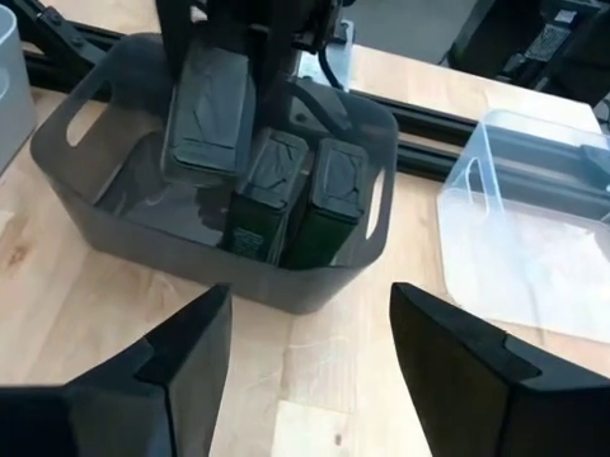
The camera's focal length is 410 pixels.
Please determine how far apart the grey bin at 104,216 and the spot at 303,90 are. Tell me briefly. Approximately 16.0 centimetres.
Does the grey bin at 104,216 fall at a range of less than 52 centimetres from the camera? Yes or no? Yes.
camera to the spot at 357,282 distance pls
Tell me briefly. I'd say 29.9 centimetres.
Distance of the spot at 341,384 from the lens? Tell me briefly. That's 25.5 centimetres.
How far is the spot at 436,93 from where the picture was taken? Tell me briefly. Roughly 45.7 centimetres.
